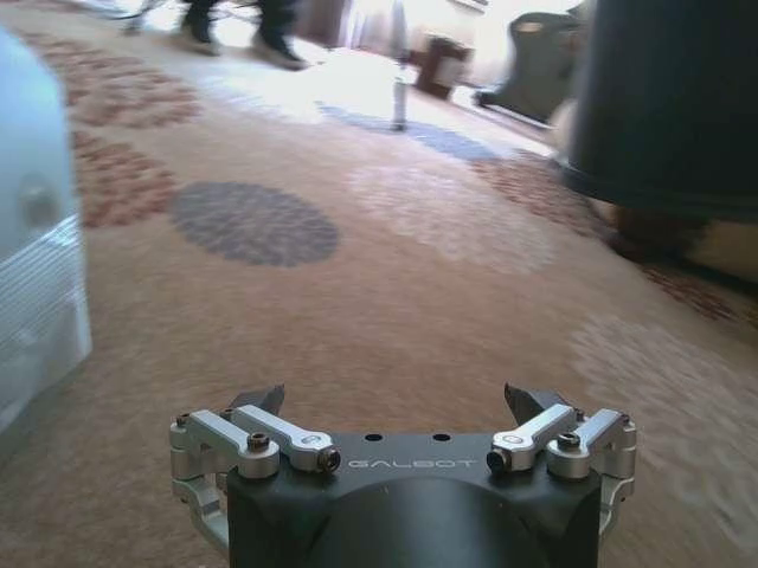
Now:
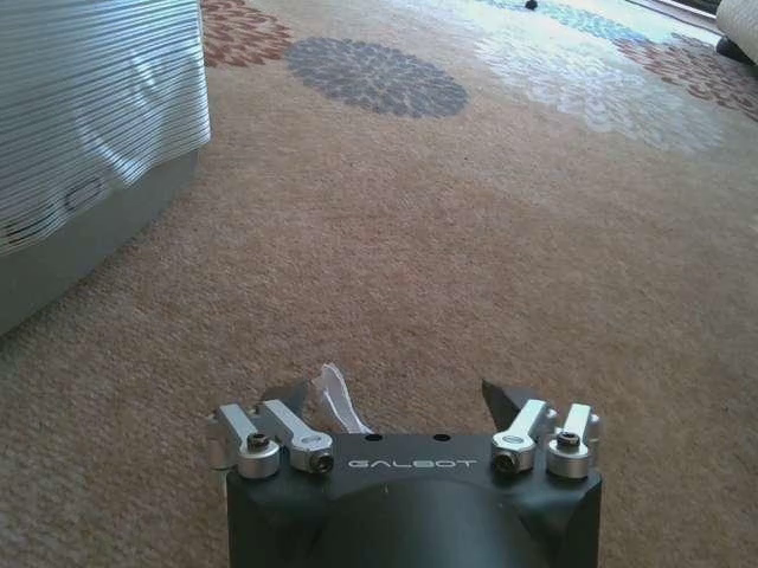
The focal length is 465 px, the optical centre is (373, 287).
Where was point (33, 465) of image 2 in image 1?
out of view
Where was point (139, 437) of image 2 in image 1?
out of view
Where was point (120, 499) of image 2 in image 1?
out of view
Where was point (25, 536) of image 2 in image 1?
out of view
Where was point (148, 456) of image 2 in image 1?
out of view
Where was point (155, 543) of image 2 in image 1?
out of view
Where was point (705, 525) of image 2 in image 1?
out of view
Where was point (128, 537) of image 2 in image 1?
out of view
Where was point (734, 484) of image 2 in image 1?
out of view
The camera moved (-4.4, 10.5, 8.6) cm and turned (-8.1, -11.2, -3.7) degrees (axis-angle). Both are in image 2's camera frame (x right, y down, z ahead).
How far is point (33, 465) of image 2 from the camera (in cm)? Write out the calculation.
Same point in image 1: out of view, so can't triangulate
Depth by eye ≈ 25.2 cm
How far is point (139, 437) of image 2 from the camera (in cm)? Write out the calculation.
Same point in image 1: out of view, so can't triangulate
Depth by eye ≈ 27.5 cm
